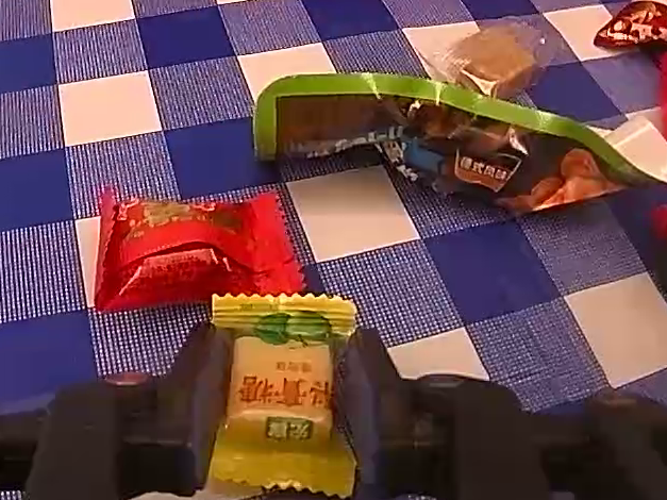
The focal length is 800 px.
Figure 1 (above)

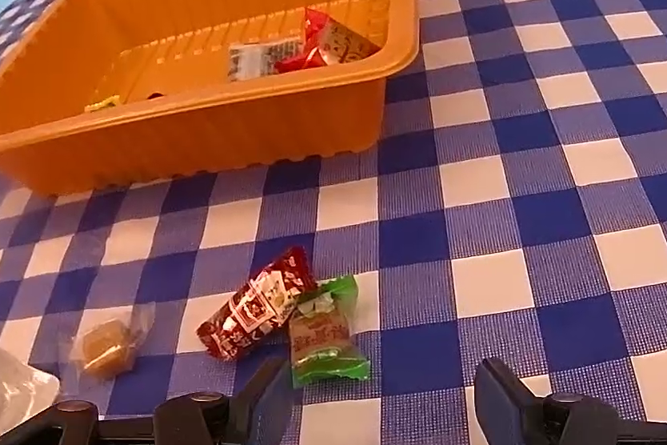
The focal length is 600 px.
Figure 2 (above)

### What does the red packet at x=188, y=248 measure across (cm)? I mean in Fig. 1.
2.5

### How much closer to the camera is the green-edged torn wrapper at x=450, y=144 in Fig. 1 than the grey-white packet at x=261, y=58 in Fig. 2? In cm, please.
12.9

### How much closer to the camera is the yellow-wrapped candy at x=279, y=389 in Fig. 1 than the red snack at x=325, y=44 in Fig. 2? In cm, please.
15.4

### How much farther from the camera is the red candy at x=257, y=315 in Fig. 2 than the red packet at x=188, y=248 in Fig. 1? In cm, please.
3.9

